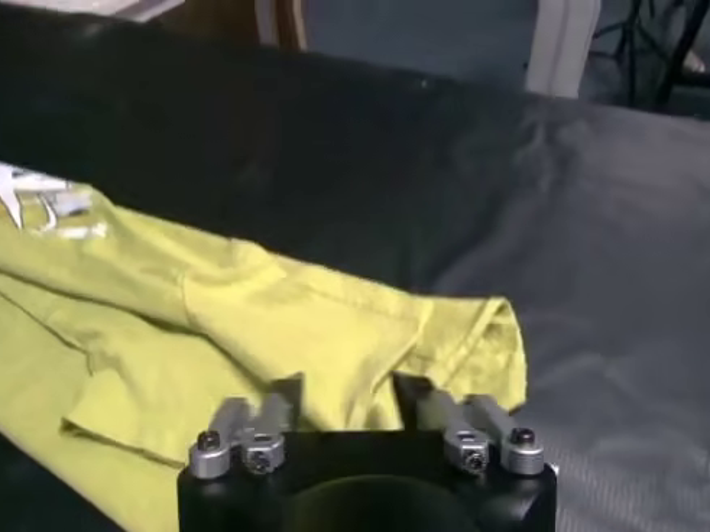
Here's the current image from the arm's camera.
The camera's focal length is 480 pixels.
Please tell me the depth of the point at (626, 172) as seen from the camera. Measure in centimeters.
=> About 41.0 centimeters from the camera.
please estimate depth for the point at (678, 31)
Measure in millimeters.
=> Close to 2374 millimeters.
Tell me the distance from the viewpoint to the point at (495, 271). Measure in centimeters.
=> The point at (495, 271) sits about 34.5 centimeters away.
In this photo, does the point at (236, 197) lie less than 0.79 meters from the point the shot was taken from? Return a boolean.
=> True
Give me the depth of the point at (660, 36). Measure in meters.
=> 2.347 meters.
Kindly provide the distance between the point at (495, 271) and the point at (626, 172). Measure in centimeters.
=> About 16.4 centimeters, straight-line.
